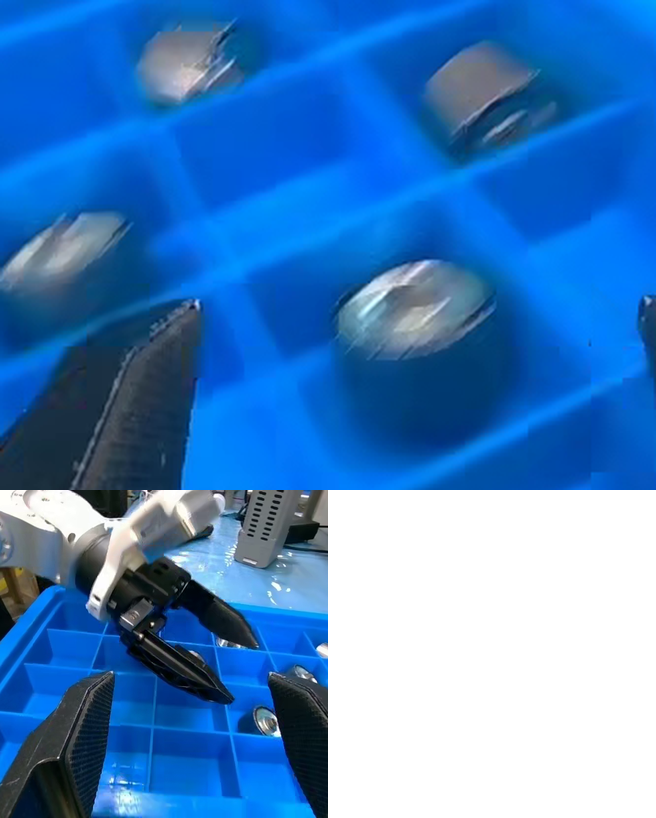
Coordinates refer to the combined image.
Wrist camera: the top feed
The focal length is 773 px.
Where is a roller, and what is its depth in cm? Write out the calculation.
Pixel: (412, 322)
Endpoints: (345, 381), (509, 327)
Apparent size = sqrt((509 - 345)**2 + (381 - 327)**2) = 173 px
Actual size ~ 3.4 cm
Distance = focal length * actual size / apparent size = 773 * 3.4 / 173 = 15.2 cm
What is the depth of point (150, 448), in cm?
7.9
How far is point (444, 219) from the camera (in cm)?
16.6
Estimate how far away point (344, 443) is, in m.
0.16
